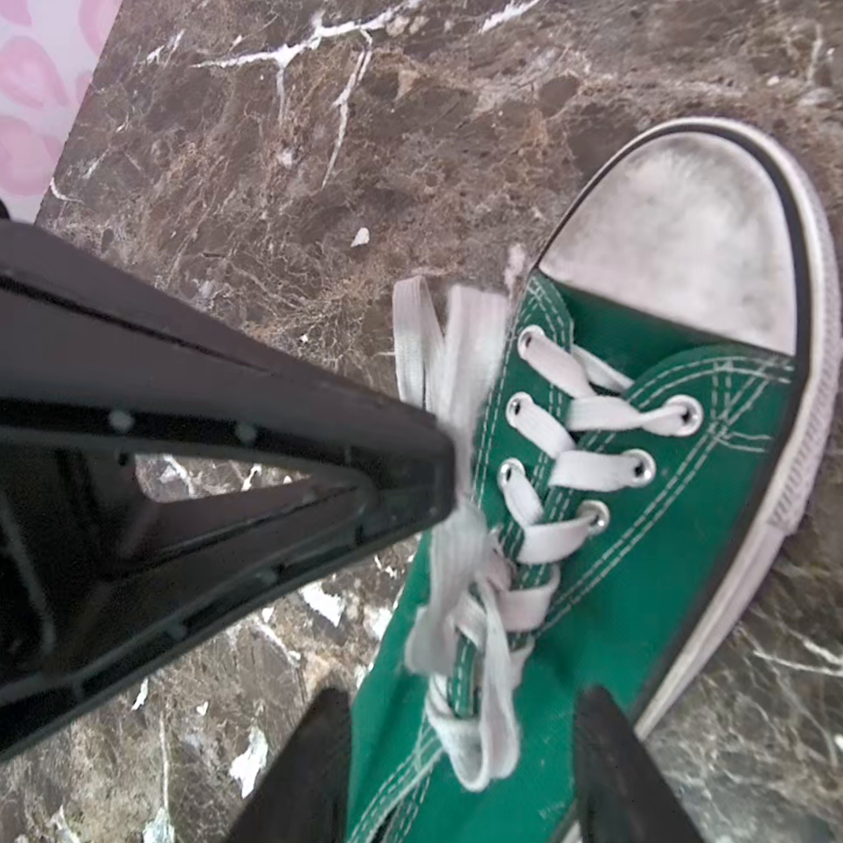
[request] After turning this image 90 degrees to the right, is the sneaker @ column 639, row 421 in the top or bottom half?
A: top
B: bottom
[reply] B
[request] With x increasing rightward, is the step dx from the sneaker @ column 639, row 421 to the image centre positive?
A: no
B: yes
[reply] A
[request] Which direction, right or left, would a camera pan that heads toward the scuffed white toe cap @ column 668, row 242?
A: right
B: left
[reply] A
